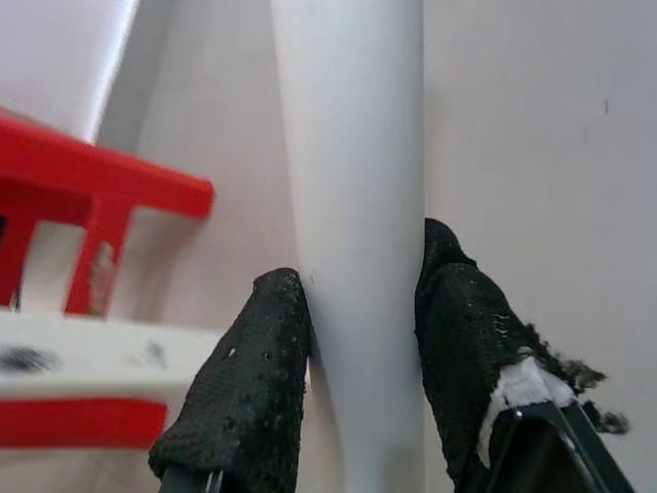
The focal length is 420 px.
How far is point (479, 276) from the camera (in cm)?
7.3
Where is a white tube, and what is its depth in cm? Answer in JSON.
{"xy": [350, 53], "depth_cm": 7.0}
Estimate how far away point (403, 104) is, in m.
0.074
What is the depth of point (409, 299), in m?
0.082
